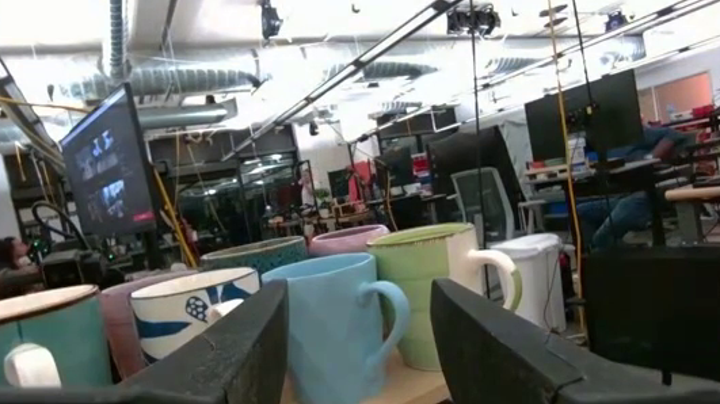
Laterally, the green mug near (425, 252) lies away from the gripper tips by 6.4 centimetres right.
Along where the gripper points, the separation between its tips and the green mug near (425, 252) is 19.7 centimetres.
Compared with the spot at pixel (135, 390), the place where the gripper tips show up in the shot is higher.
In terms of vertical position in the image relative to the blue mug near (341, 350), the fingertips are further up.
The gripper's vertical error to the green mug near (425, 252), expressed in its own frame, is 8.0 centimetres down.
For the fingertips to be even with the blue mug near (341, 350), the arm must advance 15.5 centimetres.
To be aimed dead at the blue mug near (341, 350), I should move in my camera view down.
